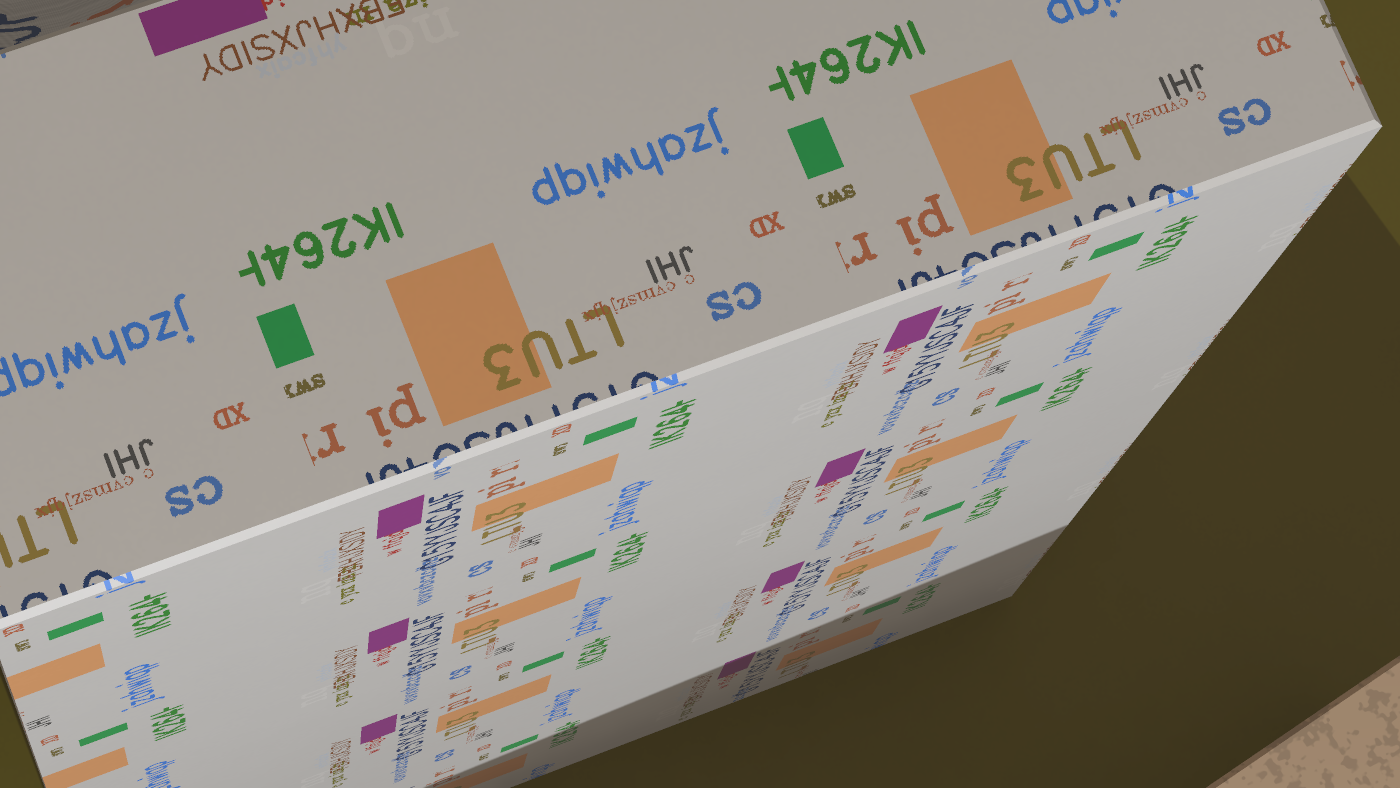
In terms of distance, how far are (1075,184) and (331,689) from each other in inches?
4.95

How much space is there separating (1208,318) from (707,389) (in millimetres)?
93

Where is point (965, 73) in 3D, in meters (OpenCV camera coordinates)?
(0.028, -0.034, 0.410)

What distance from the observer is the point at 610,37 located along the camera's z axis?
40.7 centimetres

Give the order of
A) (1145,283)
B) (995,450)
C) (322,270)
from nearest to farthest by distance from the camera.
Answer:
(322,270)
(1145,283)
(995,450)

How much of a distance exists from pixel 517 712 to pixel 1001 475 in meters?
0.08

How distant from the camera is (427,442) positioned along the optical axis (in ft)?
1.29

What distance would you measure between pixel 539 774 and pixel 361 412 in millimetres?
226

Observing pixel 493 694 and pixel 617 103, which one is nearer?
pixel 617 103

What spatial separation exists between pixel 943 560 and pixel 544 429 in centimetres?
18.2

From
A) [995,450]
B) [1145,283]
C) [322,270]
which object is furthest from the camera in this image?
[995,450]

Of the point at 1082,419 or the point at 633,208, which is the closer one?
the point at 633,208

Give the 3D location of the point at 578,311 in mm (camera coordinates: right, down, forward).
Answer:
(-12, -8, 398)

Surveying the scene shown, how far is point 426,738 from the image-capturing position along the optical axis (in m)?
0.54

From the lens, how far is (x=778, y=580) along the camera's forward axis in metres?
0.53

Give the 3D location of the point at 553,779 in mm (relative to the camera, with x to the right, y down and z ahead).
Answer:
(-23, 61, 614)

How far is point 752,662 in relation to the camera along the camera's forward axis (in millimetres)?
589

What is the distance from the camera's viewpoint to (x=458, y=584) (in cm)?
45.0

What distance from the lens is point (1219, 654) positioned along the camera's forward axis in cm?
63.0

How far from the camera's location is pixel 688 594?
51.4 cm

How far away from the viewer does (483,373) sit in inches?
15.57

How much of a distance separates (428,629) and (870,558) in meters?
0.09

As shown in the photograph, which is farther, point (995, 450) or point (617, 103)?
point (995, 450)
